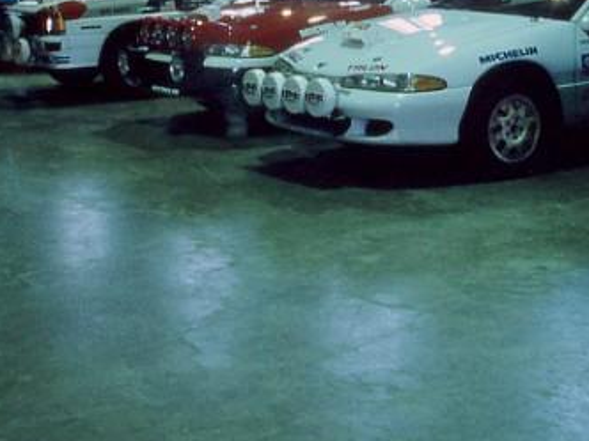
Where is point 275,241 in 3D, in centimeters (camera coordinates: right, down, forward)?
(-10, 11, 697)

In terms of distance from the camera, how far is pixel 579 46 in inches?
340

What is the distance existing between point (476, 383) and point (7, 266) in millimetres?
2843

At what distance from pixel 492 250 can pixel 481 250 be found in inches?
2.2

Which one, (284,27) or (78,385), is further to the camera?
(284,27)

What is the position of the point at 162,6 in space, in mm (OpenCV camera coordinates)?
(-1348, -2190, 12748)

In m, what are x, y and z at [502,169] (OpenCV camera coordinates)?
(1.43, -0.35, 8.62)

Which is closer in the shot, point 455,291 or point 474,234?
point 455,291

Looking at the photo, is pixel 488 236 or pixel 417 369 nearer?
pixel 417 369

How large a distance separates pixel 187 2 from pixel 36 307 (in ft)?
23.6

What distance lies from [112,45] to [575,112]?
18.3 feet

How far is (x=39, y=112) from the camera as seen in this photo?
39.4 feet

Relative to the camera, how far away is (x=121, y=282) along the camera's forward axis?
6.23 metres

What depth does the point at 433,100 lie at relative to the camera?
8.12m

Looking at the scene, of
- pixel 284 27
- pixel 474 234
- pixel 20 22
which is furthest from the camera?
pixel 20 22

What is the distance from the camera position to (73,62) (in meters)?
12.5

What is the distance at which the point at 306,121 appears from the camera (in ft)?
28.0

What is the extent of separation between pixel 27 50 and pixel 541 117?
232 inches

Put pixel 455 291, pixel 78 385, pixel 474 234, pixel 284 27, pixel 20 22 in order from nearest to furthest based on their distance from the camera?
pixel 78 385 < pixel 455 291 < pixel 474 234 < pixel 284 27 < pixel 20 22

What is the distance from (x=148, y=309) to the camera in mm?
5802

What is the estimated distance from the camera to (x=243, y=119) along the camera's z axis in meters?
11.3

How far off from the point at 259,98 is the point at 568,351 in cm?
421

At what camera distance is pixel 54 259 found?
6.70 meters
